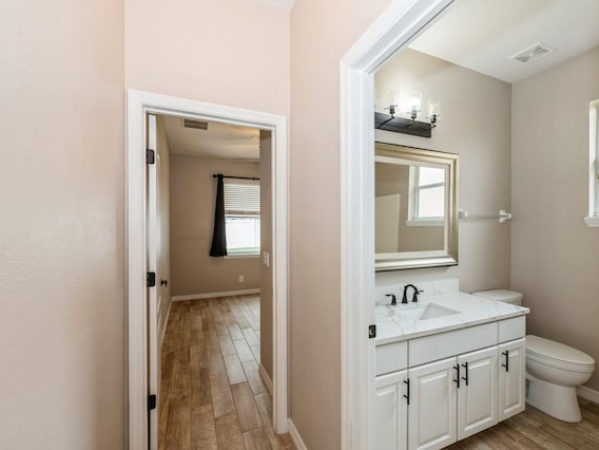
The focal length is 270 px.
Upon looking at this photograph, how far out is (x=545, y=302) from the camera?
7.65 ft

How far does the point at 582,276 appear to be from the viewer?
2095 millimetres

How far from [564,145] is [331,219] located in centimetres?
241

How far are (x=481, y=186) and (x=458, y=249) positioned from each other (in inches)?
26.4

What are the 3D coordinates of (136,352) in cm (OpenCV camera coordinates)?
(-88, 69, 148)

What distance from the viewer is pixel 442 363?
5.01ft

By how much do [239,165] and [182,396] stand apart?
4.18 meters

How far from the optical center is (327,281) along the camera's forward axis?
4.38 ft

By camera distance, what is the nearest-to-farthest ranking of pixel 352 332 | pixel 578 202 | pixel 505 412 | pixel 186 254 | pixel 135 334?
1. pixel 352 332
2. pixel 135 334
3. pixel 505 412
4. pixel 578 202
5. pixel 186 254

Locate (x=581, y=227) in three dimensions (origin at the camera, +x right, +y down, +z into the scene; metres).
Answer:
(2.30, 0.02, 2.10)

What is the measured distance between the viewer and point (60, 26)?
0.74 m

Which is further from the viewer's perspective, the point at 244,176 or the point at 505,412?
the point at 244,176

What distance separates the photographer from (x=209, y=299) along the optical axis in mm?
5137

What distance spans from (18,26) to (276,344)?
177cm

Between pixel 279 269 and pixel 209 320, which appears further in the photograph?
pixel 209 320

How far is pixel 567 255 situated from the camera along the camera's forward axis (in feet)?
7.15

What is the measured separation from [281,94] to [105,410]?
1.89m

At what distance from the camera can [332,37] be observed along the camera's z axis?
4.23 ft

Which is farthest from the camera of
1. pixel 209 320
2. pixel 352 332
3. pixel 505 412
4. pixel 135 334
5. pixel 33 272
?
pixel 209 320

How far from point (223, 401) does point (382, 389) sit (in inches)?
55.6

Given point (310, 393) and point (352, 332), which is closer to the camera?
point (352, 332)

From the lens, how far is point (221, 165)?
5330mm

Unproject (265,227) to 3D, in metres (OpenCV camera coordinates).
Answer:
(-0.30, 0.02, 2.40)
